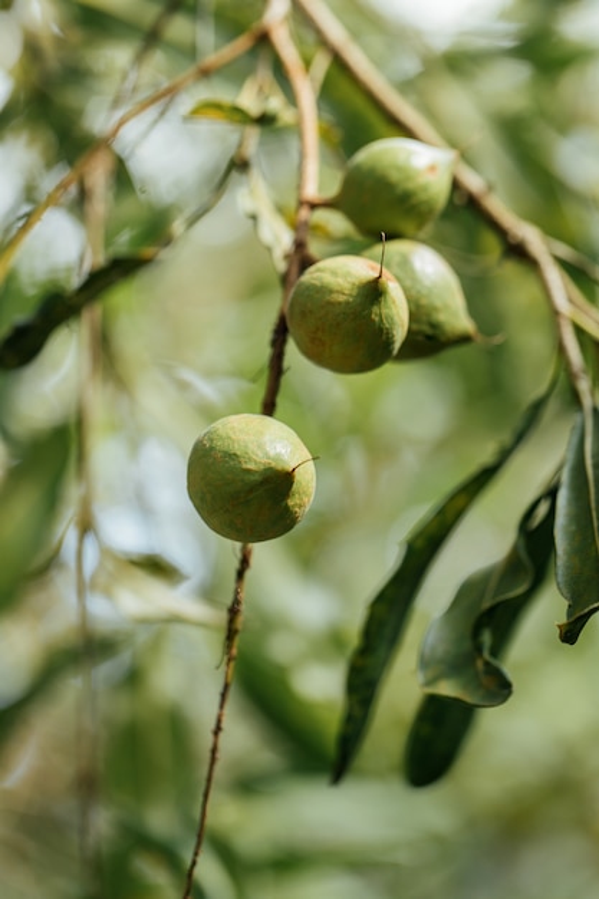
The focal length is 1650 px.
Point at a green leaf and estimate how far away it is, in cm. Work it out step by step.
Location: (405, 593)
Edge pixels: (333, 780), (552, 378)
Apparent size = √((552 - 333)² + (780 - 378)²) = 458 px
True size ≈ 11.6 cm
Depth = focal length · true size / apparent size = 1650 · 11.6 / 458 = 41.8 cm
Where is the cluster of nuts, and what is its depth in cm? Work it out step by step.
Location: (341, 333)
Edge pixels: (223, 534), (447, 150)
Apparent size = √((447 - 223)² + (534 - 150)²) = 445 px
True size ≈ 10.0 cm
Depth = focal length · true size / apparent size = 1650 · 10.0 / 445 = 37.1 cm
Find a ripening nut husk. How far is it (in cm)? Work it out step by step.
Location: (250, 477)
Edge pixels: (206, 430), (295, 524)
Apparent size = √((295 - 206)² + (524 - 430)²) = 129 px
True size ≈ 2.8 cm
Depth = focal length · true size / apparent size = 1650 · 2.8 / 129 = 35.8 cm
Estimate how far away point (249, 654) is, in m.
0.579
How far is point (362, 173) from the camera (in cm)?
41.5
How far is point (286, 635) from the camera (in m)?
0.602
